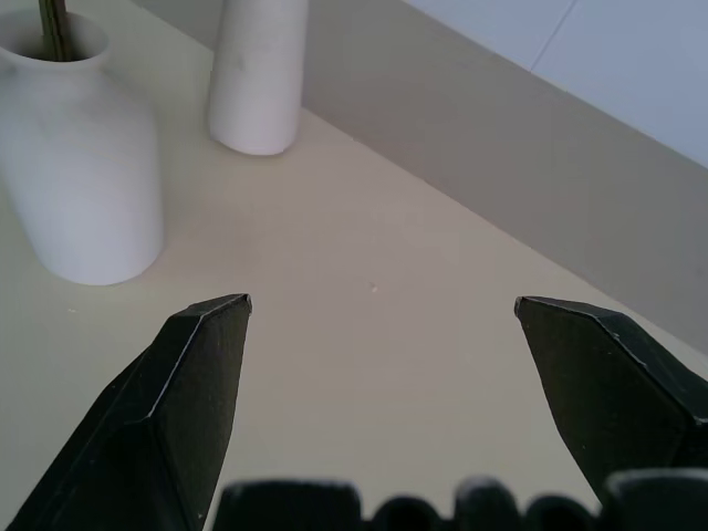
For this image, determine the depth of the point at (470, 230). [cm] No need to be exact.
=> Approx. 43 cm.
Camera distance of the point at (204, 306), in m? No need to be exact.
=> Approx. 0.09 m.
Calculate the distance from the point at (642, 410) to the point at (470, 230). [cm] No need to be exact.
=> Approx. 38 cm.
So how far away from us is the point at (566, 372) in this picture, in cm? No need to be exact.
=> Approx. 8 cm.
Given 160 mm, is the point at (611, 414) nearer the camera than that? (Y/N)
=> Y.
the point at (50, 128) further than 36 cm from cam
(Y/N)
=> N.
